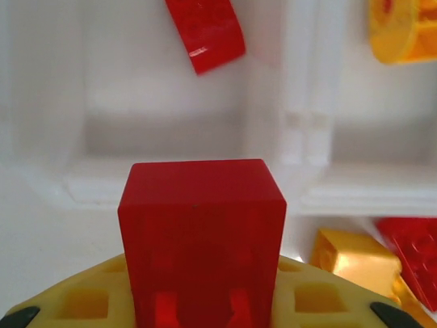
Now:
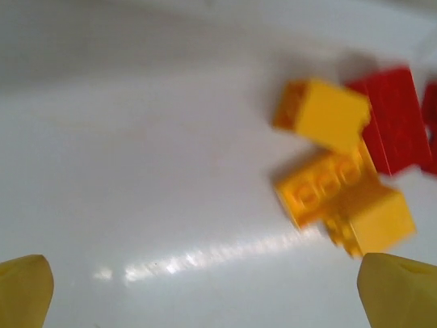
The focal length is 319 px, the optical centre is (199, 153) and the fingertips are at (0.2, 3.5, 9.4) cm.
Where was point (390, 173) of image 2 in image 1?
[432, 309]
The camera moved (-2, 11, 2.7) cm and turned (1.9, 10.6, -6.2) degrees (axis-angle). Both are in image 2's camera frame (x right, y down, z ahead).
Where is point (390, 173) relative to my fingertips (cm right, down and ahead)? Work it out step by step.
Match in image 1: (432, 309)
Lens distortion: small
Corrected for the turn = (432, 309) rotated by (-1.9, -10.6, 6.2) degrees = (338, 325)
Shift in y = 325 - 173 = 152 px
Pixels from centre = 325 - 153 = 172 px
Depth = (focal length * move down - pixels from centre * move ahead) / shift = (319 * 11 - 172 * 2.7) / 152 = (3509 - 464.4) / 152 = 3044.6 / 152 = 20.0 cm
Right of the camera: about 12.1 cm
Down from the camera: about 1.3 cm
Offset = (right, down, depth) - fingertips = (12.1, 1.3, 20.0) - (0.2, 3.5, 9.4) = (11.9, -2.2, 10.6) cm
Would the fingertips close on that exact spot? no
